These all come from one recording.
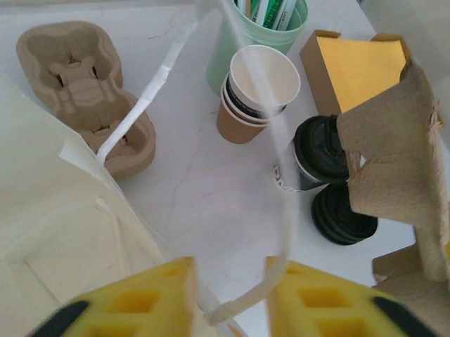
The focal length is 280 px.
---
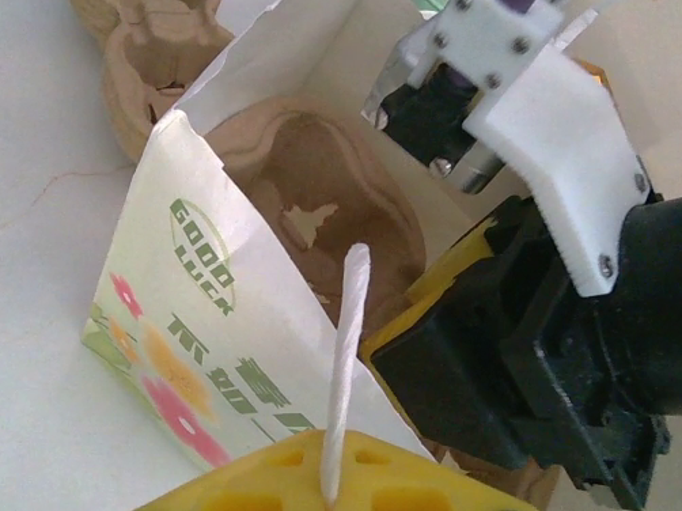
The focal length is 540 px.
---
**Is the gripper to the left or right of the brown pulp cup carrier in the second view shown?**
Right.

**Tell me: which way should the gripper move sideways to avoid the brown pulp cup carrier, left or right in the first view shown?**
Left.

